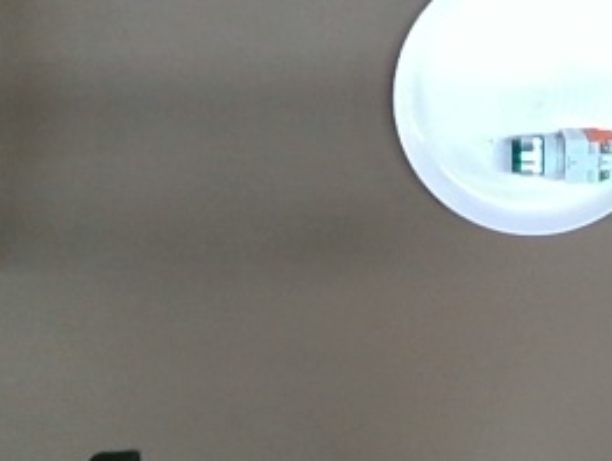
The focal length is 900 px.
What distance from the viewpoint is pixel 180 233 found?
0.66 metres

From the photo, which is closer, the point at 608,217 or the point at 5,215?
the point at 608,217

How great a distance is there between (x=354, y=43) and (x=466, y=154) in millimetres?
106

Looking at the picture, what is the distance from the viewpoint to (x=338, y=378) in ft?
2.19

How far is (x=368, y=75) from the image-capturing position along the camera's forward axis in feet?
1.97

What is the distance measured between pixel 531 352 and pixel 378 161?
6.90 inches

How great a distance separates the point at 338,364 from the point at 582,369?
17.5 centimetres

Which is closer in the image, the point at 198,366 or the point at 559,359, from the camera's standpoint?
the point at 559,359

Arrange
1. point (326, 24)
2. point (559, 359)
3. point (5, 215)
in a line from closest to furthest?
point (326, 24)
point (559, 359)
point (5, 215)

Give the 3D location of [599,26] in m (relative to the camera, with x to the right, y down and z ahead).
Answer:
(0.190, -0.132, 0.557)

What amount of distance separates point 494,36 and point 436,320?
20.4cm

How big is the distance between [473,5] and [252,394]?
1.051 feet

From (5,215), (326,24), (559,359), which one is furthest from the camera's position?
(5,215)

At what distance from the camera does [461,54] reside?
1.900 ft

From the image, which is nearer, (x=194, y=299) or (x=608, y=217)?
(x=608, y=217)

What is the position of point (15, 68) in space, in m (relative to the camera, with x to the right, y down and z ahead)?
(-0.193, -0.111, 0.641)

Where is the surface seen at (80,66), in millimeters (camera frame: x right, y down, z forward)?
(-149, -112, 633)

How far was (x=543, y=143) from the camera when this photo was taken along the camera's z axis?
0.56 metres

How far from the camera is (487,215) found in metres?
0.60

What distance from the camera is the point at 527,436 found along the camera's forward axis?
2.150ft

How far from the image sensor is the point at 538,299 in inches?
24.53

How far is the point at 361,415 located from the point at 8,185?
0.30 metres

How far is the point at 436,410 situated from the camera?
0.66 meters
